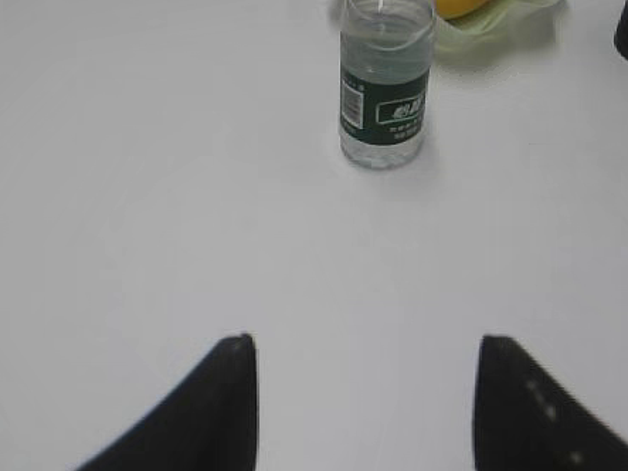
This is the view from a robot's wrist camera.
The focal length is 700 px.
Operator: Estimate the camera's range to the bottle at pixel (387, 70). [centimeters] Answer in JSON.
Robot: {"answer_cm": 41.5}
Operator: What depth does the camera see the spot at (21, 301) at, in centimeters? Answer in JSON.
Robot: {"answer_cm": 42.0}
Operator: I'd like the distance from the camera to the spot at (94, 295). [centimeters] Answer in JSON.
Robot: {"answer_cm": 42.1}
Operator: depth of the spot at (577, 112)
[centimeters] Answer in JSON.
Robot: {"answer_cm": 51.2}
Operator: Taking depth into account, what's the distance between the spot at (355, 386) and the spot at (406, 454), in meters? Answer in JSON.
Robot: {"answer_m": 0.044}
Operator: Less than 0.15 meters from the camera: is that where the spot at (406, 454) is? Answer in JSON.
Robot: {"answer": false}
